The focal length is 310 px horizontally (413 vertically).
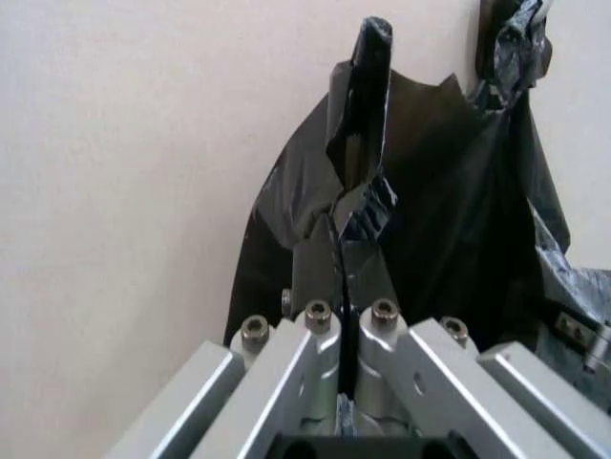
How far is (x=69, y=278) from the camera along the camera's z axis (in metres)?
0.300

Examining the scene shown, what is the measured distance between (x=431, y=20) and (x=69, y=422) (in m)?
0.508

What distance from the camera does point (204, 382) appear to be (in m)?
0.071

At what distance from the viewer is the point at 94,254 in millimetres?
295

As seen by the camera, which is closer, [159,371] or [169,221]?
[169,221]

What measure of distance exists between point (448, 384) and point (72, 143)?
30.7 centimetres

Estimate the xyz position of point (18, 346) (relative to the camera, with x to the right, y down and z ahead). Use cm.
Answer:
(-29.3, 8.9, 31.6)

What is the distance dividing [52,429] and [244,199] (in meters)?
0.317

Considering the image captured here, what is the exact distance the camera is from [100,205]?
28.0cm

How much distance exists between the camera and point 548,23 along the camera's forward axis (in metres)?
0.297

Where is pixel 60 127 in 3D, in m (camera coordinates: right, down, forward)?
(-0.200, -0.064, 0.252)

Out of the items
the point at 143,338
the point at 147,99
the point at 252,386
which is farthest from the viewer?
the point at 143,338

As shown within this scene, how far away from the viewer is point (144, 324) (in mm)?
333

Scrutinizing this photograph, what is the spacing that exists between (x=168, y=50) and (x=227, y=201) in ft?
0.354

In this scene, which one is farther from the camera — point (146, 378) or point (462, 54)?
point (146, 378)

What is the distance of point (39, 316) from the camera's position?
12.13 inches

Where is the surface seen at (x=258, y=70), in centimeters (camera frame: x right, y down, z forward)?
(-3.8, -10.3, 26.4)

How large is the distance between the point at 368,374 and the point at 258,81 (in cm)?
22.5

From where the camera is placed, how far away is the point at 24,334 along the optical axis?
313 mm

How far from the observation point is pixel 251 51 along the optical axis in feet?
0.846

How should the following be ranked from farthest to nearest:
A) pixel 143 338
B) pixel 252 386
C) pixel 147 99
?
pixel 143 338, pixel 147 99, pixel 252 386

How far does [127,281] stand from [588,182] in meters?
0.528

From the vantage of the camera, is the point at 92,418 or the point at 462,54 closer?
the point at 462,54
